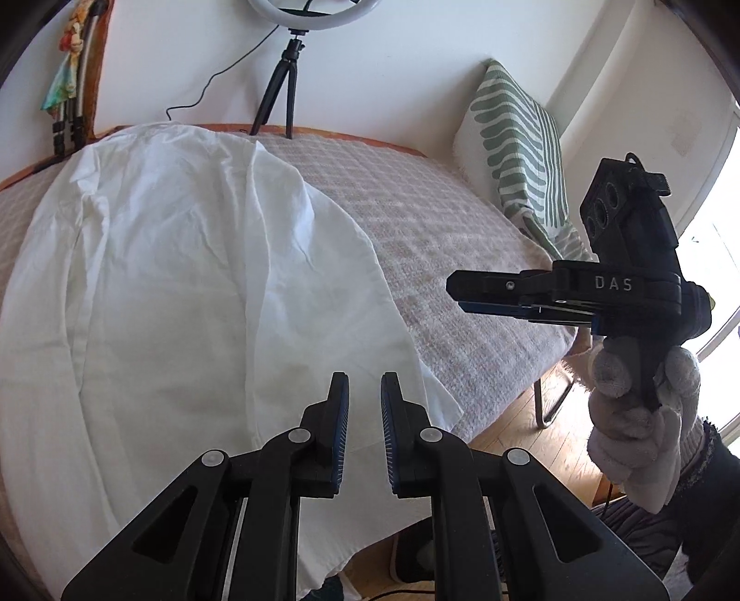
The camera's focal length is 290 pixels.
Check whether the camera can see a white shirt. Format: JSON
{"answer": true}
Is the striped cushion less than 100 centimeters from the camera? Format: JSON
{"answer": true}
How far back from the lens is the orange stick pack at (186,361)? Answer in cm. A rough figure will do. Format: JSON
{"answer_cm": null}
